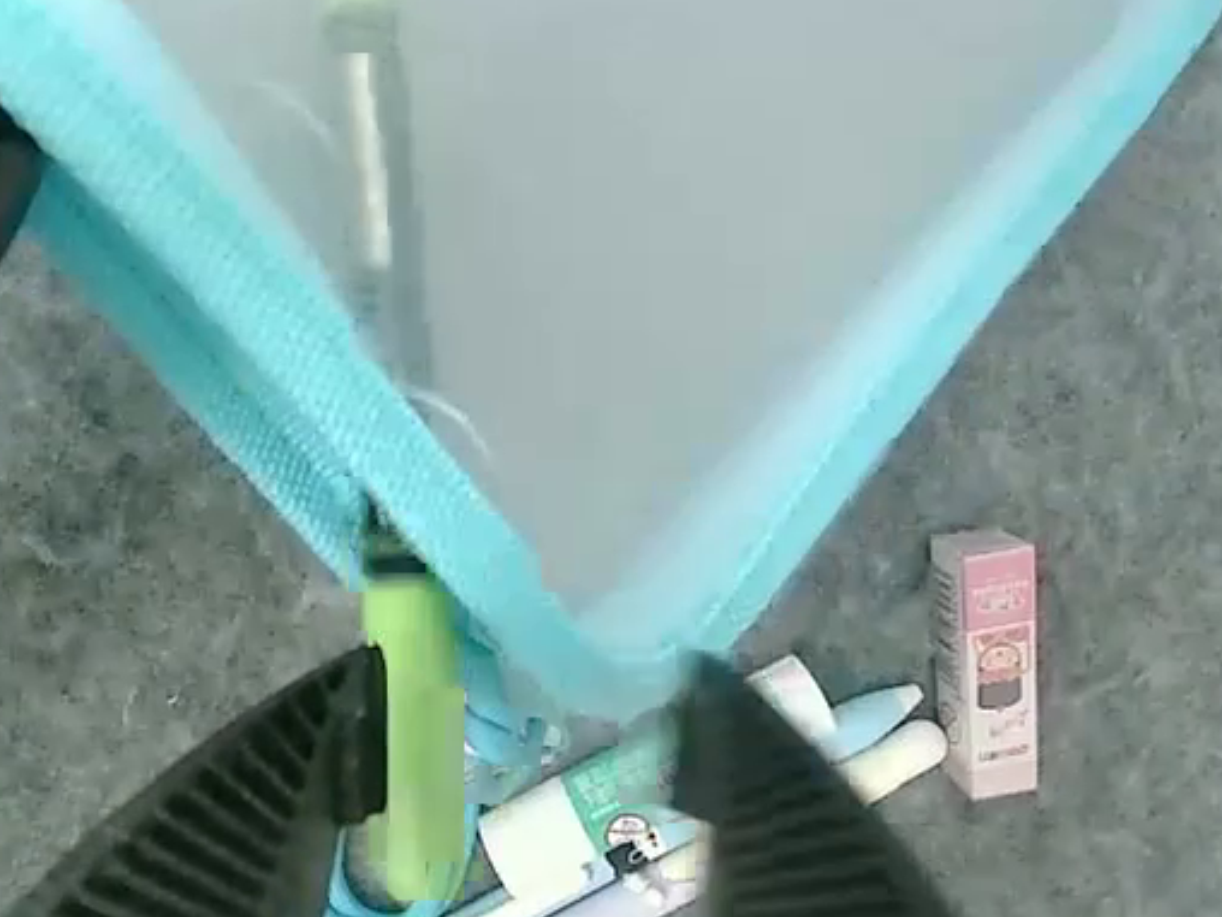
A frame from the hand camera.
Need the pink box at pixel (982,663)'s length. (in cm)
The overall length of the pink box at pixel (982,663) works out to 6.2 centimetres.
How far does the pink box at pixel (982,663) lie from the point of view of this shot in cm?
Along the camera's viewing axis, the pink box at pixel (982,663) is 24.0 centimetres out.
